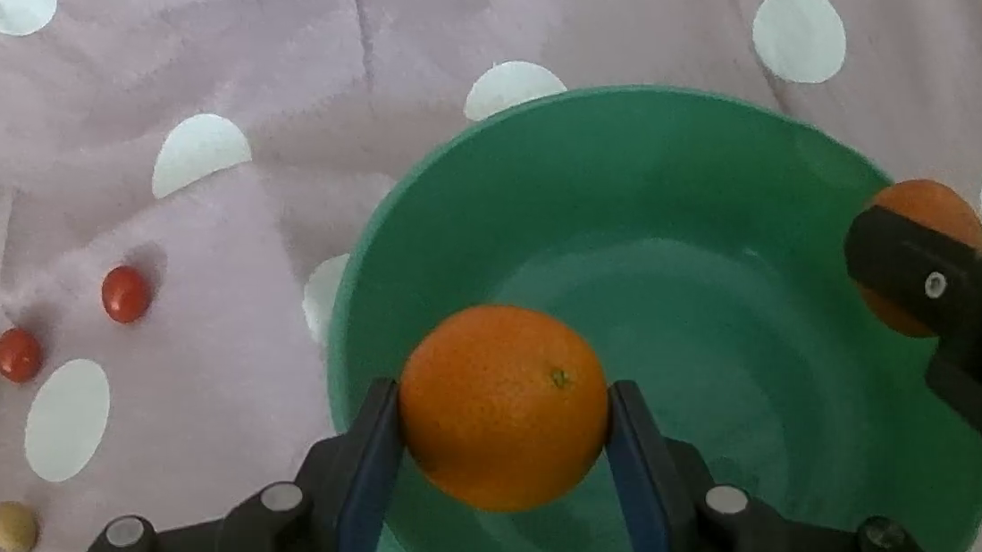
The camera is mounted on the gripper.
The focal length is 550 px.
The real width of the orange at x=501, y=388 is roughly 4.1 centimetres.
